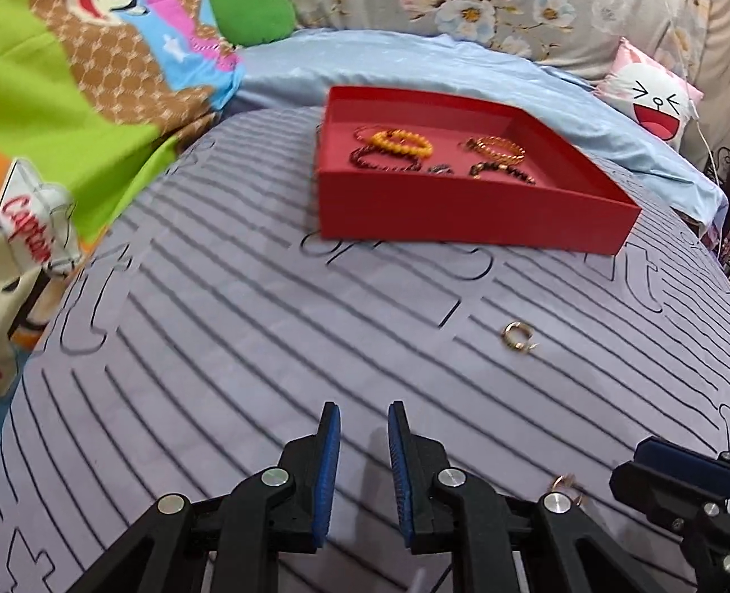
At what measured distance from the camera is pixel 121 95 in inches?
11.59

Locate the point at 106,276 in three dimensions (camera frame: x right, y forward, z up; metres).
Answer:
(-0.171, 0.183, 0.017)

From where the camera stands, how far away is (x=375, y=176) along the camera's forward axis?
0.18m

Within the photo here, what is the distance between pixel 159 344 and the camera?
0.15 meters

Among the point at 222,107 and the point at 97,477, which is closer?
the point at 97,477

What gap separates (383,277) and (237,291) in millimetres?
82

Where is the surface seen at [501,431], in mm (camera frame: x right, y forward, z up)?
(61, 136, -59)

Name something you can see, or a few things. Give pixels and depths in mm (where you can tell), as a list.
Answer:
- red tray (476, 221): 206 mm
- pink cushion (656, 103)
- gold ring (516, 337)
- colourful cartoon blanket (26, 153)

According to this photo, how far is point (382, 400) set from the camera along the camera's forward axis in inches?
5.69

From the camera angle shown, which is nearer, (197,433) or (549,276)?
(197,433)

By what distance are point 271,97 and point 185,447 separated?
0.53 meters

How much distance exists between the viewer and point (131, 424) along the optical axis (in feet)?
0.40

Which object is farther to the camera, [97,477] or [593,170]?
[593,170]

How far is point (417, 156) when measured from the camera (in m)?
0.31

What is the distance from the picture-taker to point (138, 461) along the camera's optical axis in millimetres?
112

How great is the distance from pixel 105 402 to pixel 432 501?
6.04 inches

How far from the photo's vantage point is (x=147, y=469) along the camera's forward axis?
110 mm

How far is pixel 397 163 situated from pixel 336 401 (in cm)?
23.0
